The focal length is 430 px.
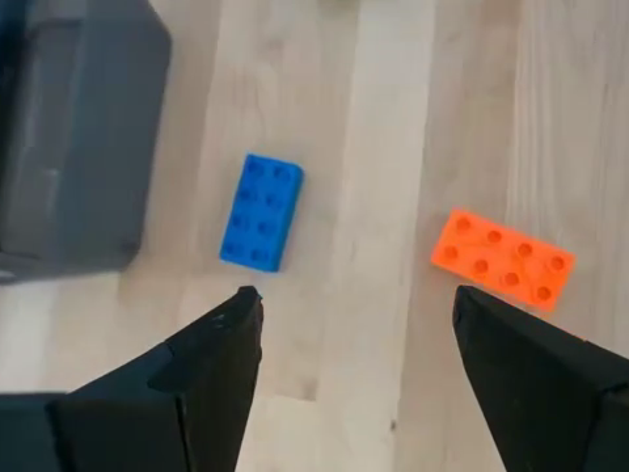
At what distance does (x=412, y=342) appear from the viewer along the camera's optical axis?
0.768ft

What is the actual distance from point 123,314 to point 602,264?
281 millimetres

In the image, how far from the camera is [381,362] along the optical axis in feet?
0.775

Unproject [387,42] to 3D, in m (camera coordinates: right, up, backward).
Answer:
(0.044, 0.117, -0.256)

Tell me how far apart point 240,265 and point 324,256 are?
52 millimetres

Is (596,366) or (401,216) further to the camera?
(401,216)

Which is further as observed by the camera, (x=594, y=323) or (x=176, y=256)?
(x=176, y=256)

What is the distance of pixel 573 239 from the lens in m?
0.222

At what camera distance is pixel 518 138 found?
0.234 metres

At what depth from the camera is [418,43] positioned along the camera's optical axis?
25.2 cm

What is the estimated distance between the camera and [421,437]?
22.7cm

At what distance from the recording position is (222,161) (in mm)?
271

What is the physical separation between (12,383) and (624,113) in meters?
0.410

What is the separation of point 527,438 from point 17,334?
32.4 centimetres

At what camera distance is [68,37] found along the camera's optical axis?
30.4cm

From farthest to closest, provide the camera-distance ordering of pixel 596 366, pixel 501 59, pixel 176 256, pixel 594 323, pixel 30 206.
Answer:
1. pixel 30 206
2. pixel 176 256
3. pixel 501 59
4. pixel 594 323
5. pixel 596 366

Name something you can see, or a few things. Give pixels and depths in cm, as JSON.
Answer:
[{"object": "blue block", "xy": [261, 211], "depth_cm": 24.0}]

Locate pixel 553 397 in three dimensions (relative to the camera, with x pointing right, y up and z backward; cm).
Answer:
(3.9, -2.6, -6.7)
